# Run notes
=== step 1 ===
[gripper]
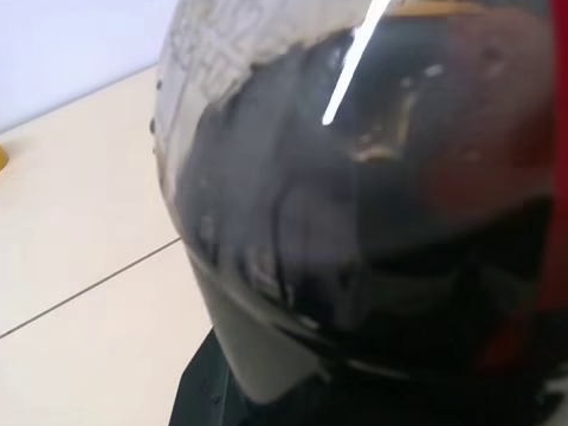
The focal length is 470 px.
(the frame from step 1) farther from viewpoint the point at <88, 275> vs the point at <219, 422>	The point at <88, 275>
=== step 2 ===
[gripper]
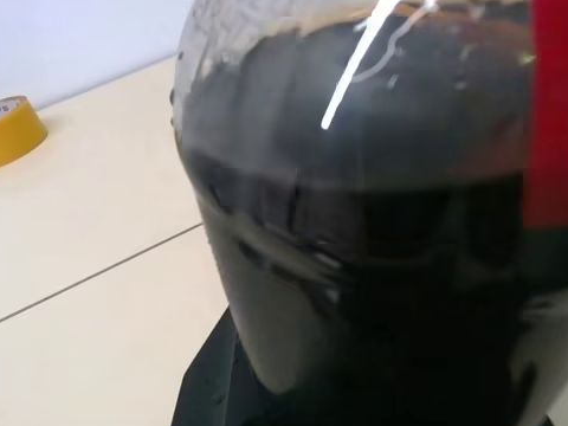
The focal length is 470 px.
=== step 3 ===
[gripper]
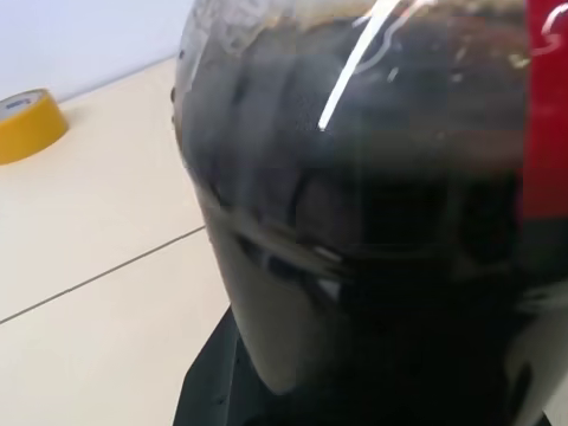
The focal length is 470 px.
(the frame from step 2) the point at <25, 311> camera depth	24 centimeters
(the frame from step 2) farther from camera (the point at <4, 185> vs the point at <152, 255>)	The point at <4, 185>
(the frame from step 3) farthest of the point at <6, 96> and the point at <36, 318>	The point at <6, 96>
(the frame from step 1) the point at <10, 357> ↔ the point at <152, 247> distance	9 centimeters
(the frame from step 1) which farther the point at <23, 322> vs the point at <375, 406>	The point at <23, 322>
